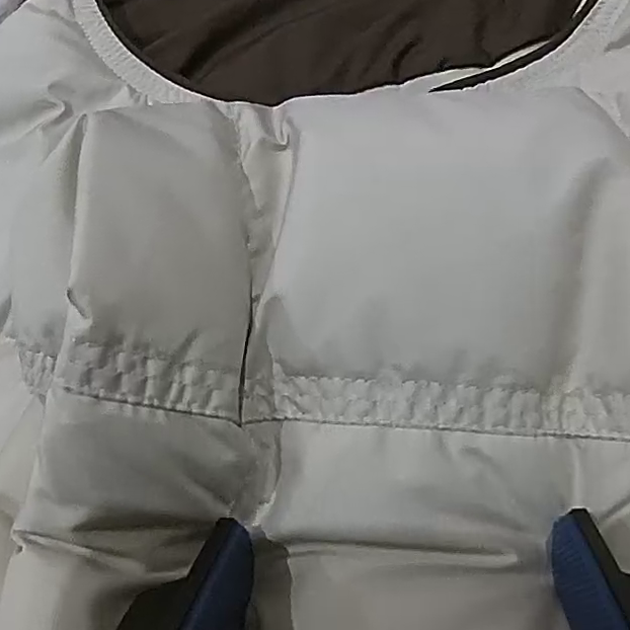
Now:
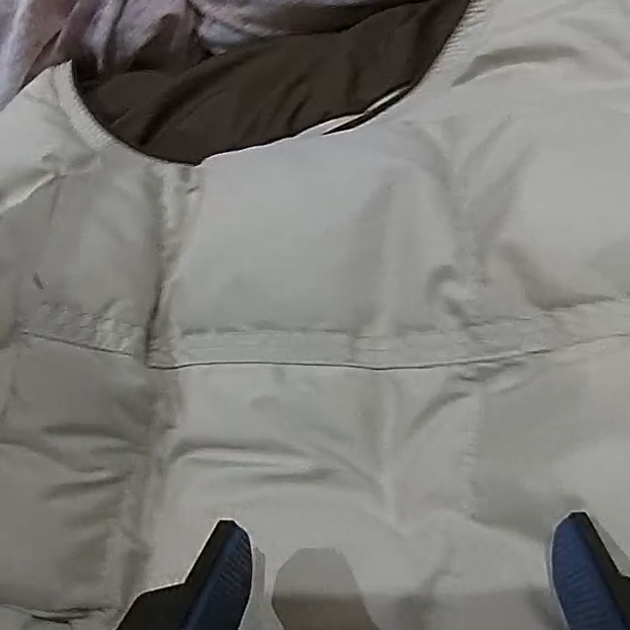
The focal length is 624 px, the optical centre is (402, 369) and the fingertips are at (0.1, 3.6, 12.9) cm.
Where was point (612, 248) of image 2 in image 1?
out of view
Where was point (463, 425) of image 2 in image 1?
out of view
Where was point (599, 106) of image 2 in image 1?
out of view
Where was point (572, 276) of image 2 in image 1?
out of view
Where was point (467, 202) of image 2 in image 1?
out of view
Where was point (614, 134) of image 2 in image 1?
out of view
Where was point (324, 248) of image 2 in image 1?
[497, 268]
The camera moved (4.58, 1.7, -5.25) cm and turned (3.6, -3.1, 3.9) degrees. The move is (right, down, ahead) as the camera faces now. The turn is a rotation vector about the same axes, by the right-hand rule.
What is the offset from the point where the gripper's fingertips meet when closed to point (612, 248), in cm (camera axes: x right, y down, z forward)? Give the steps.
Match in image 1: out of view, so can't triangulate
Depth by eye ≈ 14.5 cm
Right of the camera ≈ 5.1 cm
Down from the camera ≈ -3.0 cm
Offset = (right, down, depth) − fingertips = (5.1, -3.0, 14.5) − (0.1, 3.6, 12.9) = (5.0, -6.6, 1.6) cm
Between the fingers? no
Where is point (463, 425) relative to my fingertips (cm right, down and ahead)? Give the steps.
Match in image 1: out of view, so can't triangulate
Depth by eye ≈ 14.8 cm
Right of the camera = (x − centre x) × depth / focal length = (463 − 402) × 14.8 / 624 = 1.4 cm
Down from the camera = (y − centre y) × depth / focal length = (425 − 369) × 14.8 / 624 = 1.3 cm
Offset = (right, down, depth) − fingertips = (1.4, 1.3, 14.8) − (0.1, 3.6, 12.9) = (1.3, -2.3, 1.9) cm
Between the fingers? no
